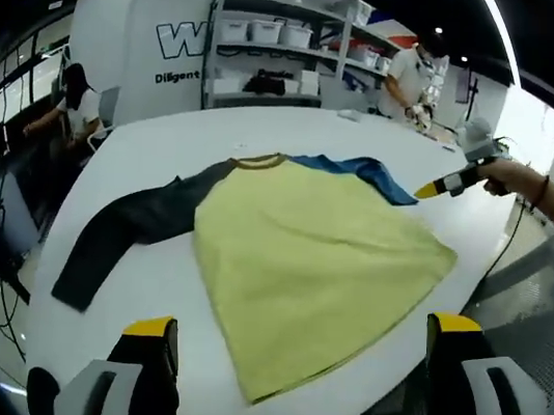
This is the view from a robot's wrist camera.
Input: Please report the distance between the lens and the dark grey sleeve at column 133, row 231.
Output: 0.272 m
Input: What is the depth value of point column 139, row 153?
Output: 0.527 m
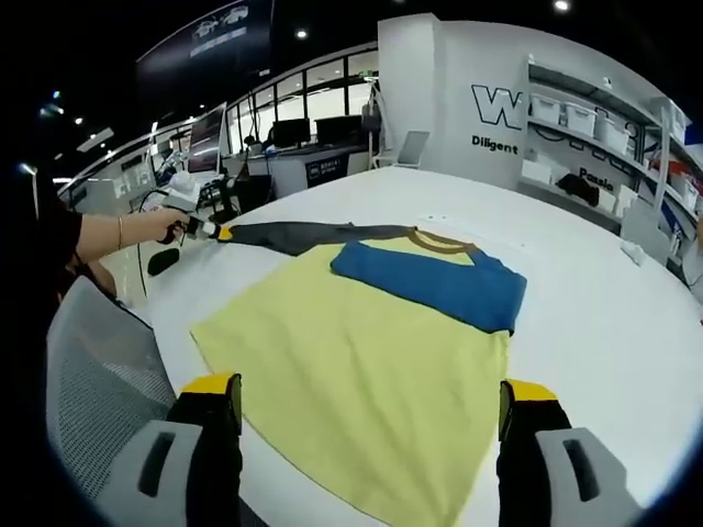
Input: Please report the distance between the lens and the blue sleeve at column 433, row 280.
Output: 0.325 m
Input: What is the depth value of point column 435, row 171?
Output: 2.480 m
